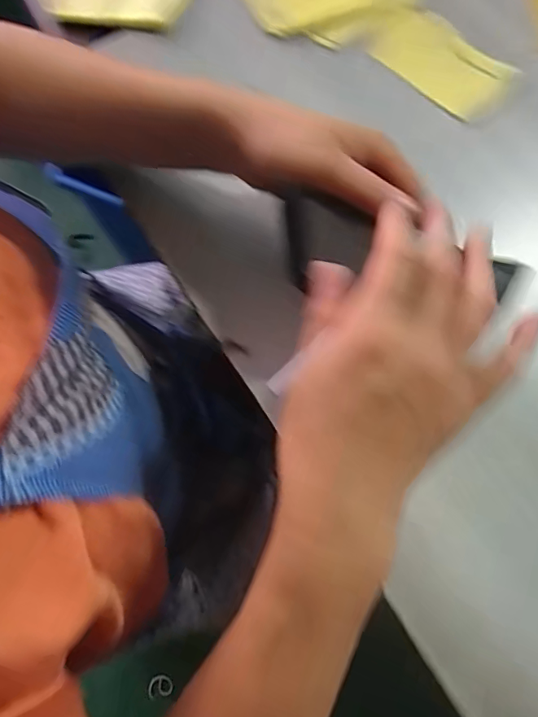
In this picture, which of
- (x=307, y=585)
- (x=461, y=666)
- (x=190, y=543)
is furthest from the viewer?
(x=190, y=543)

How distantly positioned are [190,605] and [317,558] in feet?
0.895

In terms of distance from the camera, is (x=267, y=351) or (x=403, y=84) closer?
(x=267, y=351)

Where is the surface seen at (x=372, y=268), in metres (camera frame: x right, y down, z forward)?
(0.047, -0.041, 0.224)

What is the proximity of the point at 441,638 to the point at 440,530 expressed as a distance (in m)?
0.065

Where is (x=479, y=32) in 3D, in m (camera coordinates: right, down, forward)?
(0.190, -0.293, 0.448)

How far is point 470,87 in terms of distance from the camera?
0.422m

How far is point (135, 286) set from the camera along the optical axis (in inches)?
22.12

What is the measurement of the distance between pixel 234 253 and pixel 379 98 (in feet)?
0.642

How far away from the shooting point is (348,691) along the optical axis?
3.421 ft

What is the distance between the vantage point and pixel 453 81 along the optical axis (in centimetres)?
42.4

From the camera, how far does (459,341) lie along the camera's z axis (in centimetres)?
23.4

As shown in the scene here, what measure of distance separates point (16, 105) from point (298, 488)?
315mm

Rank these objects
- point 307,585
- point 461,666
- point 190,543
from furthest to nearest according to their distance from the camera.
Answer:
point 190,543 → point 461,666 → point 307,585

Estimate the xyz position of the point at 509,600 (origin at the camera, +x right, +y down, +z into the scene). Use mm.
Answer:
(154, 156, 319)

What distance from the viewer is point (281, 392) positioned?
0.229 metres

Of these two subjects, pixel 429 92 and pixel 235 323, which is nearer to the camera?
pixel 235 323

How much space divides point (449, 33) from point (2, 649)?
535 millimetres

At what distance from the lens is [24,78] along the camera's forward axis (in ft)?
1.075

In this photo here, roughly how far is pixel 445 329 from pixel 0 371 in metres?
0.210

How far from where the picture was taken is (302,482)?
215 mm

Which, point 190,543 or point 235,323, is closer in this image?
point 235,323

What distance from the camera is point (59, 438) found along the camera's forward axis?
241mm
